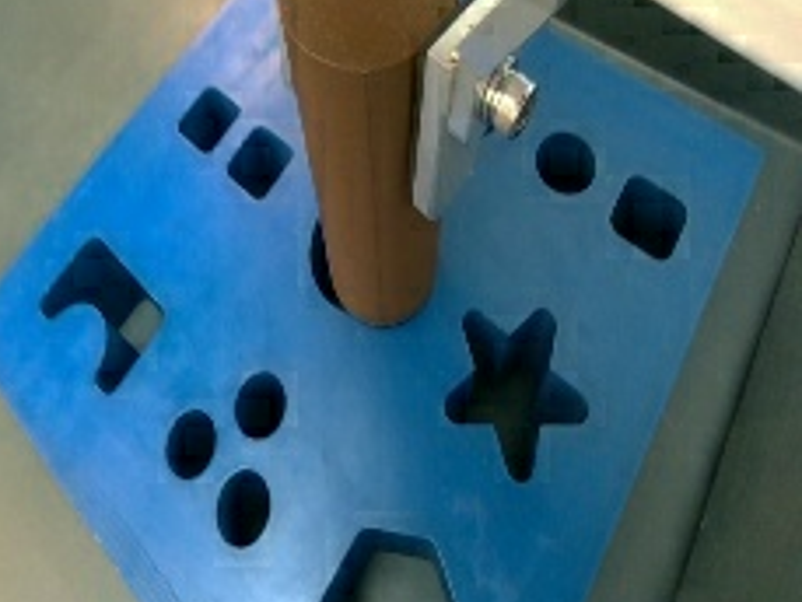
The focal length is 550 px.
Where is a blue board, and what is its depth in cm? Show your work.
Pixel: (593, 246)
Edge pixels: (53, 219), (642, 461)
Size in the image = sqrt((642 - 53)^2 + (461 - 219)^2) = 637 px
Real size ≈ 23.9 cm
Distance = focal length * real size / size in the image = 550 * 23.9 / 637 = 20.6 cm
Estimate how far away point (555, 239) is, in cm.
20.4
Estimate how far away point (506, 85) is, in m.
0.107
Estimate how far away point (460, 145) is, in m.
0.126
